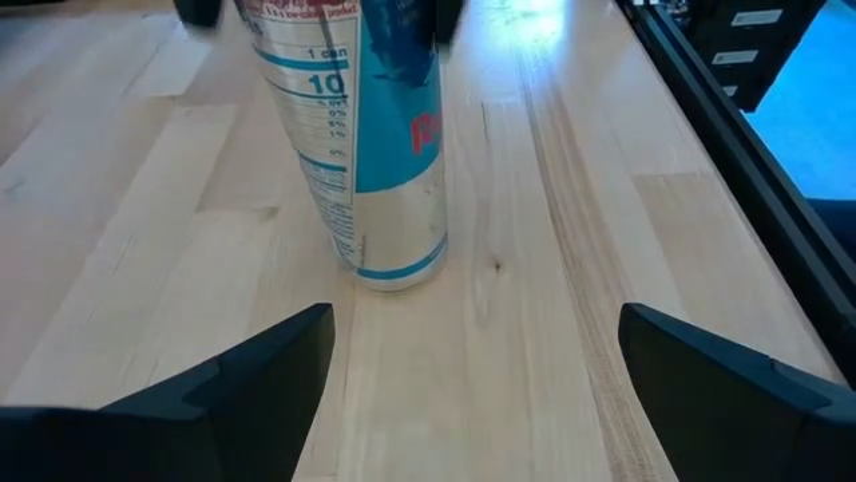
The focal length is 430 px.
After a horizontal mirror of the image, is the can at pixel (x=345, y=54) found to the right or left of the black metal frame rail at pixel (x=816, y=265)?
right

Which appears later when sweeping across the photo from right to left, the black metal frame rail at pixel (x=816, y=265) or the can at pixel (x=345, y=54)?
the can

Suppose a sound pulse were emitted from the camera. Which would it hit later, the black metal frame rail at pixel (x=816, y=265) or the can at pixel (x=345, y=54)?
the black metal frame rail

Flicking between left and right images of a stereo camera here, which would appear to jump more: the black metal frame rail at pixel (x=816, y=265) or the can at pixel (x=345, y=54)?
the can

